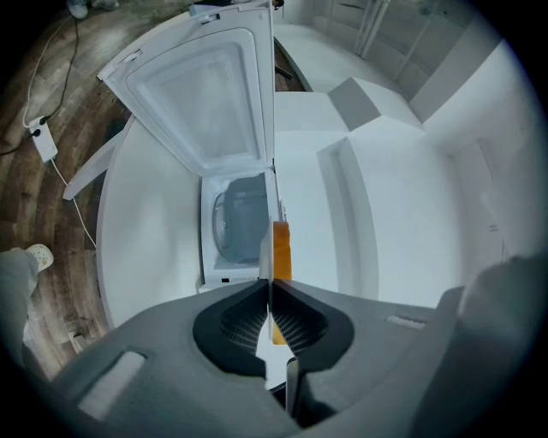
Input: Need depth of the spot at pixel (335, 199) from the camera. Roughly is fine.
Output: 73 cm
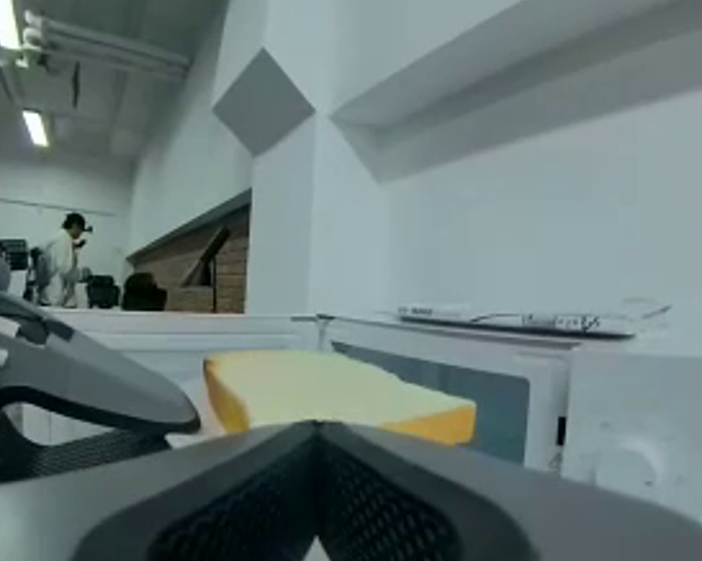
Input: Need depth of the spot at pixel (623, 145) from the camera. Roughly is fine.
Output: 51 cm
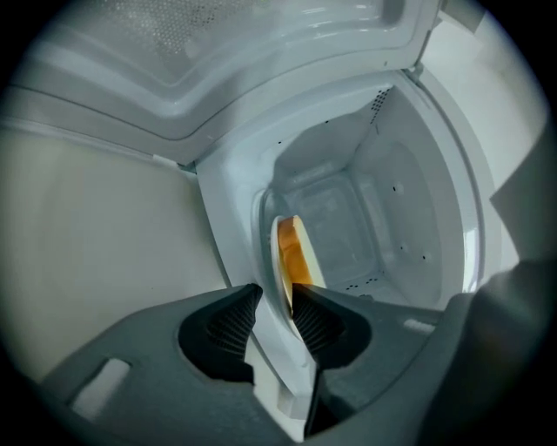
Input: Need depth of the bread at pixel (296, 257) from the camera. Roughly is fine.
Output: 12 cm
